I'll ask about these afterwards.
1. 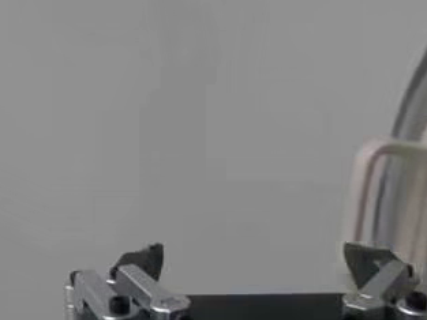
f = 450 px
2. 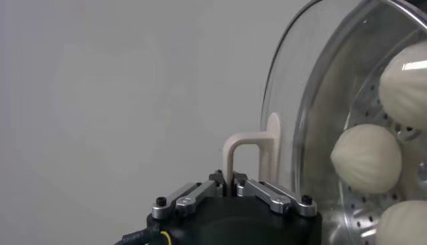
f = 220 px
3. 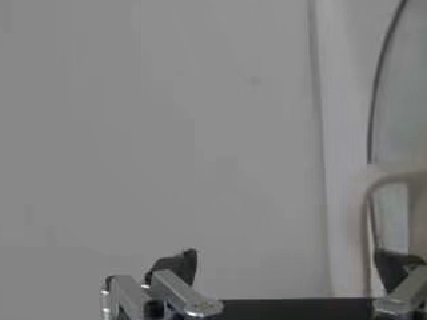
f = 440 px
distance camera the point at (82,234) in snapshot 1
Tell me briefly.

Estimated at 60.7 centimeters.

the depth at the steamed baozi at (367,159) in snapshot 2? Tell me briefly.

Approximately 23.1 centimeters.

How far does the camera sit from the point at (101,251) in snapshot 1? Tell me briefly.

The point at (101,251) in snapshot 1 sits about 60.5 centimeters away.

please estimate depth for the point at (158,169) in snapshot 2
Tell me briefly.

About 53.3 centimeters.

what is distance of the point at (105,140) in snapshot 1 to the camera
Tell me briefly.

Approximately 60.4 centimeters.

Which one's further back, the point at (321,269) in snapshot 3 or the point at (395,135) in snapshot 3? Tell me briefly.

Probably the point at (321,269) in snapshot 3.

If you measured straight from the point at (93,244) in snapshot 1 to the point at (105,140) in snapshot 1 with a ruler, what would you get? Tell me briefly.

Approximately 13.9 centimeters.

